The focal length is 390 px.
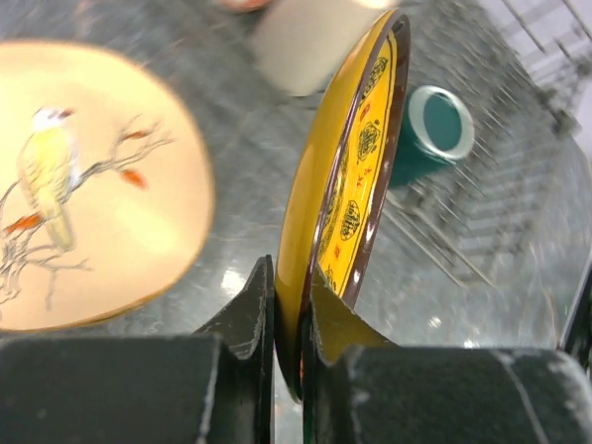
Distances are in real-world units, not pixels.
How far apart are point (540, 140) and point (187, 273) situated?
0.567 metres

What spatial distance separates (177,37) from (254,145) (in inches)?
4.75

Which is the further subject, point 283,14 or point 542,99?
point 542,99

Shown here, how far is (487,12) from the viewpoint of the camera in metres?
0.584

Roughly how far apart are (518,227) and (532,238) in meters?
0.031

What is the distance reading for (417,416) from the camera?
31mm

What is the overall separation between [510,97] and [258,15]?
398mm

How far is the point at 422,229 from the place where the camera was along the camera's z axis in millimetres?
451

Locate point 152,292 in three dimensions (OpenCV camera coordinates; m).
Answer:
(-0.101, 0.050, 0.273)

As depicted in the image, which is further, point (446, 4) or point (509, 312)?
point (446, 4)

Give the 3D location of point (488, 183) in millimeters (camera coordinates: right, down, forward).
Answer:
(258, -51, 520)

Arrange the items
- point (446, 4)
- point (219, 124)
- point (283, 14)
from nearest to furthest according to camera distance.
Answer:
point (283, 14)
point (219, 124)
point (446, 4)

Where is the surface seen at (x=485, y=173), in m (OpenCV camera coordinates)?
(0.255, -0.065, 0.520)

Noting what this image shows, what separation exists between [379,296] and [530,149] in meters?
0.366

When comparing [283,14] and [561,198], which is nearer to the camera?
[283,14]

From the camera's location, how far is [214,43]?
370 mm

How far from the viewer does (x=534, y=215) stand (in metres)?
0.556

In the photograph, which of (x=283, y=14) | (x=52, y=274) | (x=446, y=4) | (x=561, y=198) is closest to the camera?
(x=52, y=274)

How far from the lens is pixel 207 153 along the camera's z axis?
34.9cm

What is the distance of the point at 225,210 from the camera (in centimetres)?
34.8

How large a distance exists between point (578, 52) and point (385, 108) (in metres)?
0.541

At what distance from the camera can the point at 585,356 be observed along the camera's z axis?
539 mm

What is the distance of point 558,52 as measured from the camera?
56.2 cm
